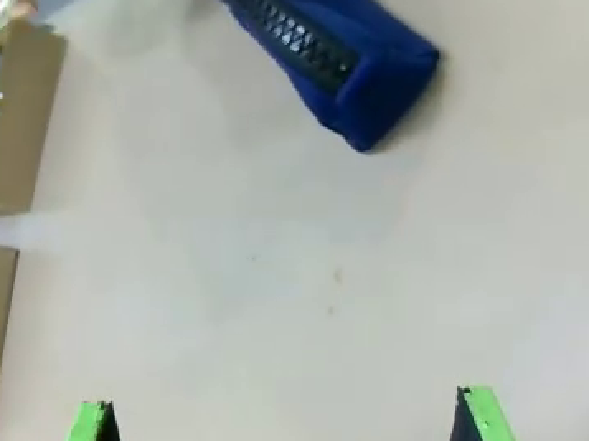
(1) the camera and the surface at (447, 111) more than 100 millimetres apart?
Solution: Yes
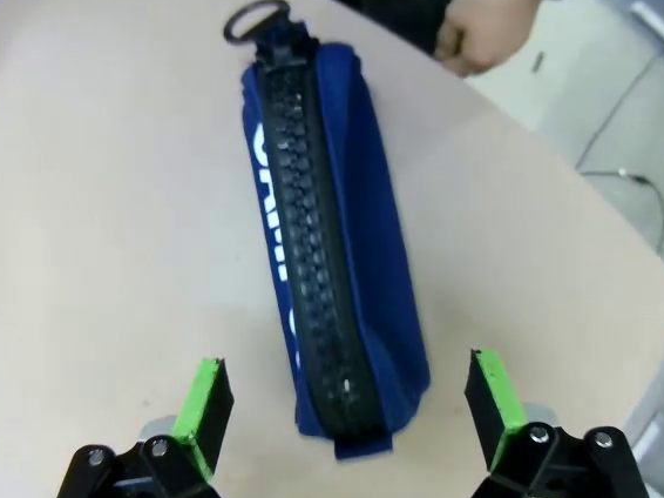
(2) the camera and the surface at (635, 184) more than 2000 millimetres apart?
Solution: No
